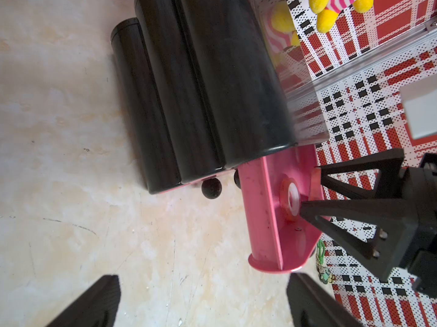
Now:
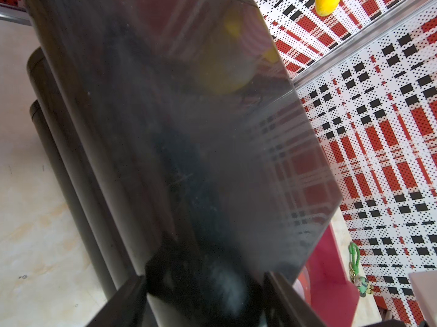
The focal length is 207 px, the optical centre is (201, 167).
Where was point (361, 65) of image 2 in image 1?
[339, 94]
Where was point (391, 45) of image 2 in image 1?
[362, 82]
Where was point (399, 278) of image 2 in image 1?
[354, 277]
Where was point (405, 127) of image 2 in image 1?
[368, 146]
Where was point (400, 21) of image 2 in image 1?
[369, 64]
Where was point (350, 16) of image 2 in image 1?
[334, 51]
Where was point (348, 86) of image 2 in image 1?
[327, 109]
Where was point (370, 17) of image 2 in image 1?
[349, 57]
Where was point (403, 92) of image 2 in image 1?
[368, 119]
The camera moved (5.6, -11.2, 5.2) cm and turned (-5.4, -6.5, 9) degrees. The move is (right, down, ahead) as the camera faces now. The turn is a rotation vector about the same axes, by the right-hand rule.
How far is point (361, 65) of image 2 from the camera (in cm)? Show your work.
Same point in image 1: (339, 94)
Lens distortion: small, but non-square pixels can throw off triangulation
Depth ≈ 57.8 cm
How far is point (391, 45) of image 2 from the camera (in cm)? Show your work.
Same point in image 1: (362, 82)
Lens distortion: small, but non-square pixels can throw off triangulation
Depth ≈ 52.8 cm
